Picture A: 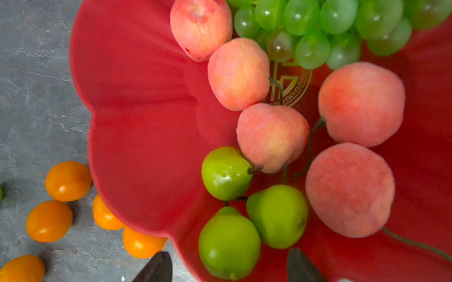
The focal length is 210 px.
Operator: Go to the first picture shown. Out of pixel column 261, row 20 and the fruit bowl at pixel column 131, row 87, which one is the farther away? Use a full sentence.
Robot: Of the two, pixel column 261, row 20 and the fruit bowl at pixel column 131, row 87, the farther is the fruit bowl at pixel column 131, row 87.
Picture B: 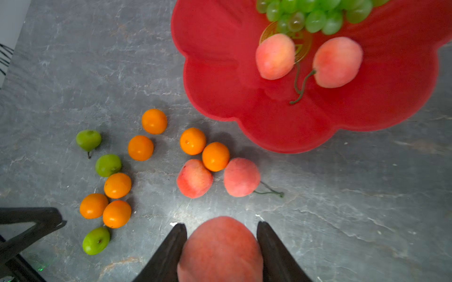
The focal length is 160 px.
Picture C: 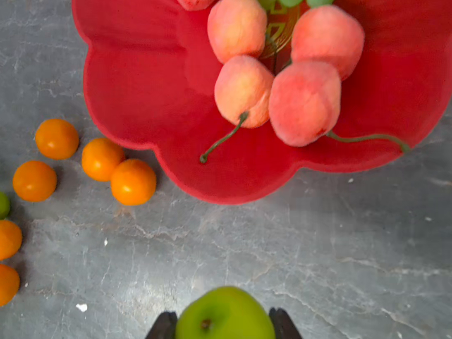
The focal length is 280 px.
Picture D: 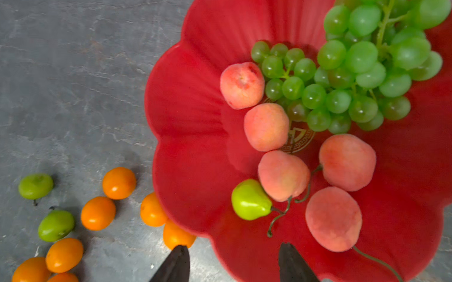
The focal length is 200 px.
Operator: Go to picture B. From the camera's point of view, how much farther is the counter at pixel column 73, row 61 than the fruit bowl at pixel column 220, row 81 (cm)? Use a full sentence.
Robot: Along the viewing axis, the counter at pixel column 73, row 61 lies beyond the fruit bowl at pixel column 220, row 81 by 9.5 cm.
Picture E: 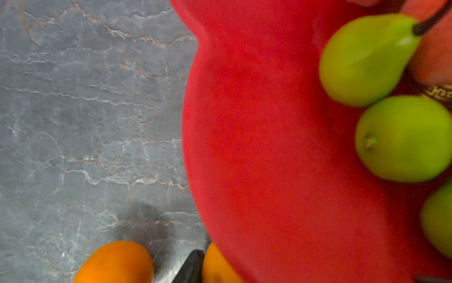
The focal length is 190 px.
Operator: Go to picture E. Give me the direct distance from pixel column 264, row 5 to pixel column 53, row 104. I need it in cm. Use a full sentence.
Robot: Taking depth into account, pixel column 264, row 5 and pixel column 53, row 104 are 13.6 cm apart.
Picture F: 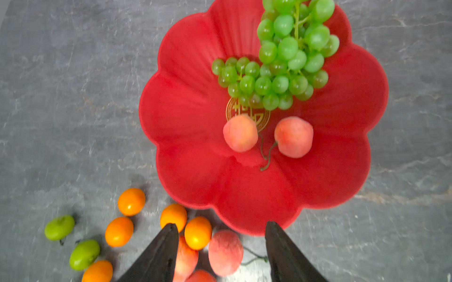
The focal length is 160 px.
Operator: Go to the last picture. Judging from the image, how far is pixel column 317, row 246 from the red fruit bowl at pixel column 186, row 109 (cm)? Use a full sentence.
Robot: The 3D distance between pixel column 317, row 246 and the red fruit bowl at pixel column 186, row 109 comes to 22.7 cm.
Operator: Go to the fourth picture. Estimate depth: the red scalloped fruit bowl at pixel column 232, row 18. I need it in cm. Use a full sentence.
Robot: The camera sees the red scalloped fruit bowl at pixel column 232, row 18 at a depth of 19.5 cm.
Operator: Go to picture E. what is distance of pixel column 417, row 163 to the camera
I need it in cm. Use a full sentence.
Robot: The estimated depth of pixel column 417, row 163 from the camera is 6.2 cm.
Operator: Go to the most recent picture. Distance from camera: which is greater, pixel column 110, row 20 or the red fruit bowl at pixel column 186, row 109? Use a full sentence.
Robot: Of pixel column 110, row 20 and the red fruit bowl at pixel column 186, row 109, the one farther from the camera is pixel column 110, row 20.
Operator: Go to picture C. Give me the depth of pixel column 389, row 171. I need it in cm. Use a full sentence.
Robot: Along the camera's viewing axis, pixel column 389, row 171 is 17.7 cm out.
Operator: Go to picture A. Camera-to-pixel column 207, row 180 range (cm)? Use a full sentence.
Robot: The depth of pixel column 207, row 180 is 12.8 cm.
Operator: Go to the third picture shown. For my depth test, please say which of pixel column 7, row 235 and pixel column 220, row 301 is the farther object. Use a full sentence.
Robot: When pixel column 7, row 235 and pixel column 220, row 301 are compared by camera distance, the farther is pixel column 7, row 235.
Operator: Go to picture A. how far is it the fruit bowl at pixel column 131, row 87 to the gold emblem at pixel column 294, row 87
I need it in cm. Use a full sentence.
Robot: Measured point to point, the fruit bowl at pixel column 131, row 87 and the gold emblem at pixel column 294, row 87 are 11.5 cm apart.
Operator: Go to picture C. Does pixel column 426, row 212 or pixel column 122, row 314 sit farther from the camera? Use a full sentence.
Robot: From the camera's viewpoint, the farther of pixel column 426, row 212 and pixel column 122, row 314 is pixel column 122, row 314.
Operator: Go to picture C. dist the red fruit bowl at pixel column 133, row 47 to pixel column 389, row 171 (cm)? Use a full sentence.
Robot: The red fruit bowl at pixel column 133, row 47 and pixel column 389, row 171 sit about 19.4 cm from each other.
